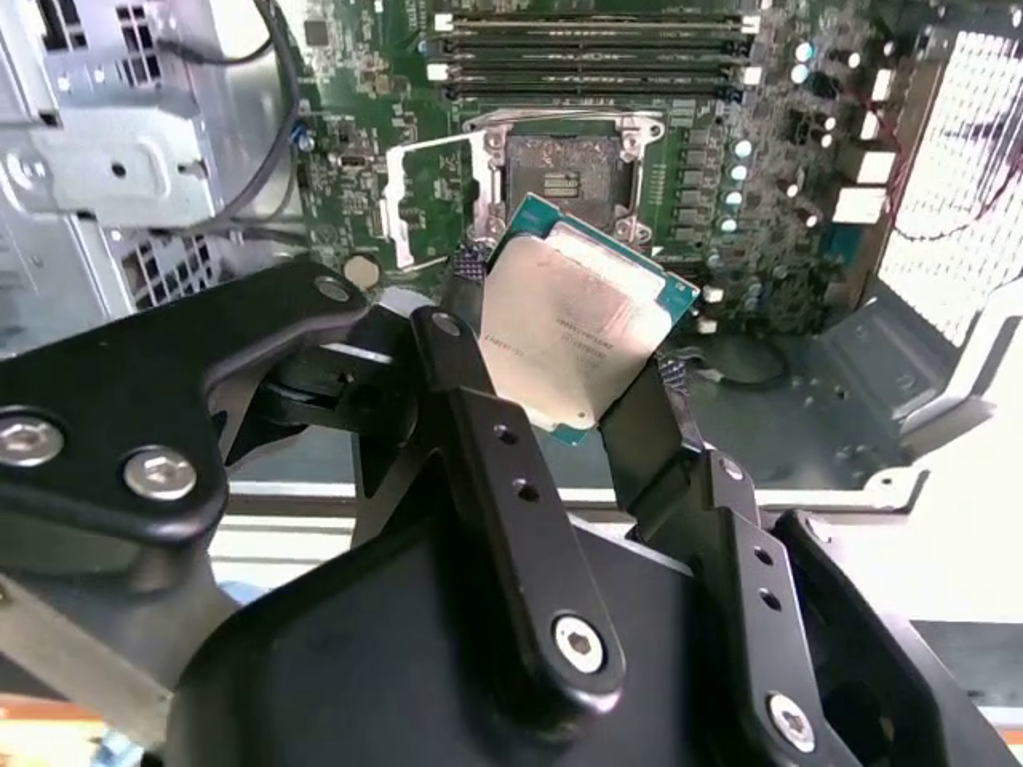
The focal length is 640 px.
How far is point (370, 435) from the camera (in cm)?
10.9
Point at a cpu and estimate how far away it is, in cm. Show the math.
Position in the image: (589, 304)
Opposite edges: (485, 274), (639, 370)
Size in pixels = √((639 - 485)² + (370 - 274)²) = 181 px
Physical size ≈ 4.3 cm
Depth = focal length · physical size / size in pixels = 640 · 4.3 / 181 = 15.2 cm
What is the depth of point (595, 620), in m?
0.066
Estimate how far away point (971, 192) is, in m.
0.254
